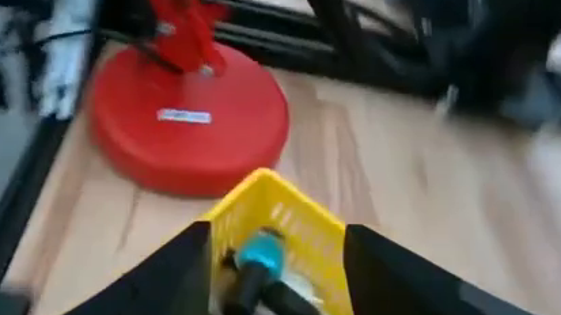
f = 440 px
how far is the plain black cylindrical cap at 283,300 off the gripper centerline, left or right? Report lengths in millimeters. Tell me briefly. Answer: Looks like 13 mm right.
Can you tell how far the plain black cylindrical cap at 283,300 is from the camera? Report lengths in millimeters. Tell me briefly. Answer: I'd say 215 mm.
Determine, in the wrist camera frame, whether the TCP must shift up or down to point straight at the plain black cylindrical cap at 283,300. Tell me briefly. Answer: Camera frame says down.
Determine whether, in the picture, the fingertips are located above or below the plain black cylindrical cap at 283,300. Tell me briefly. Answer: The fingertips appear above the plain black cylindrical cap at 283,300 in the picture.
